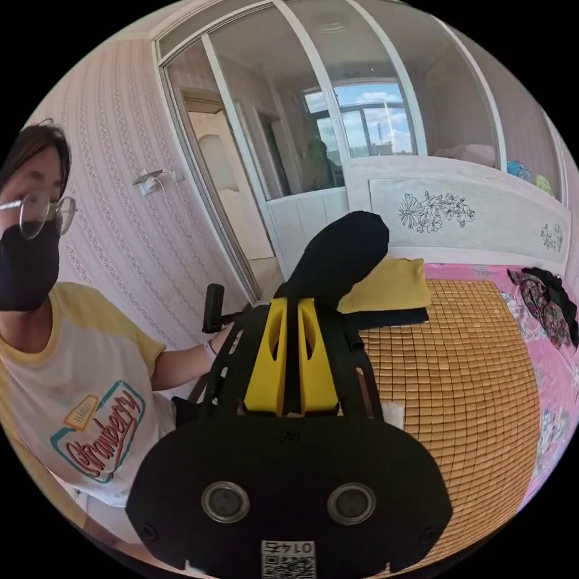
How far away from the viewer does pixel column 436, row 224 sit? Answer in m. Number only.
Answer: 0.749
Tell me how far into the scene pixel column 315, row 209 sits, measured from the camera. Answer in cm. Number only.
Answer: 109.7
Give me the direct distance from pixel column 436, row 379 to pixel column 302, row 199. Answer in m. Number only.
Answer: 1.194
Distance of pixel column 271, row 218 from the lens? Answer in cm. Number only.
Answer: 125.0
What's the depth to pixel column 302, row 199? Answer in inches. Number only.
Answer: 42.8
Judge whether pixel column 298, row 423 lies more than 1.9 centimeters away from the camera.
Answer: Yes
